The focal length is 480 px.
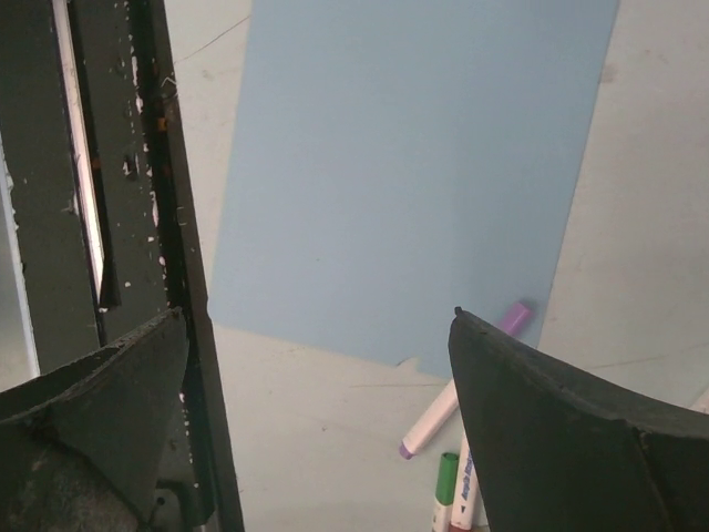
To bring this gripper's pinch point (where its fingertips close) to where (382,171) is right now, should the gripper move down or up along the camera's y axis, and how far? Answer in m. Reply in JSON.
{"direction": "up", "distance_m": 0.077}

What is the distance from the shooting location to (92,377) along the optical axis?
8.8 centimetres

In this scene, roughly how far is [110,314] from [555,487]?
33.5 cm

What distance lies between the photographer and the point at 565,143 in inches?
11.45

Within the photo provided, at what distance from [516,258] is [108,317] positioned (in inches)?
11.35

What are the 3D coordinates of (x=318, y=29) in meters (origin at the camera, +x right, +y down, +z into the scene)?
(-0.024, -0.152, 0.305)

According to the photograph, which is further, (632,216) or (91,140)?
(91,140)

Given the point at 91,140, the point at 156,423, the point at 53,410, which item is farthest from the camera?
the point at 91,140

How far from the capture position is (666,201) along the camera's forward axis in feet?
0.939

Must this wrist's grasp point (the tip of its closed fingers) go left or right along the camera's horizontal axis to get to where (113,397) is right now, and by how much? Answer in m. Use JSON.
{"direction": "left", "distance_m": 0.036}

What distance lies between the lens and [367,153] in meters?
0.308

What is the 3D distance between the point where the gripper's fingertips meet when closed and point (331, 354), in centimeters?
18.0

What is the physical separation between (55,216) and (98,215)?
34mm

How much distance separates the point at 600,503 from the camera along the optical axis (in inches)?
2.83

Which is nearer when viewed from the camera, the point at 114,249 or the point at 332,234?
the point at 332,234

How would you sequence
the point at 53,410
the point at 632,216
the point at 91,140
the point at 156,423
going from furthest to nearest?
the point at 91,140 > the point at 632,216 > the point at 156,423 > the point at 53,410

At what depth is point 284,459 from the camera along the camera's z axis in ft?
1.103

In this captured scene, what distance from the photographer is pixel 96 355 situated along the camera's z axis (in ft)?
0.325

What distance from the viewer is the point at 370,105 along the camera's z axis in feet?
1.000

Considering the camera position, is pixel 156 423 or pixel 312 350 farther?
pixel 312 350

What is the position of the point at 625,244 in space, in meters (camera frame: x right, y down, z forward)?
(0.159, -0.013, 0.291)

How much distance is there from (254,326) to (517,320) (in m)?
0.173

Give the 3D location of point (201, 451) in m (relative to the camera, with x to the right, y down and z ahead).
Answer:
(-0.114, 0.137, 0.345)

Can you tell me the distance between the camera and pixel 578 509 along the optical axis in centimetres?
7.8

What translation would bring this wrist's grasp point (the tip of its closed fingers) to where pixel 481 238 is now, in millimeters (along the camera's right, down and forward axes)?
(90, -34, 154)

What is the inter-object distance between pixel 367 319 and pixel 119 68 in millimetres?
247

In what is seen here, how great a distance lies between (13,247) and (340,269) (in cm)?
25.4
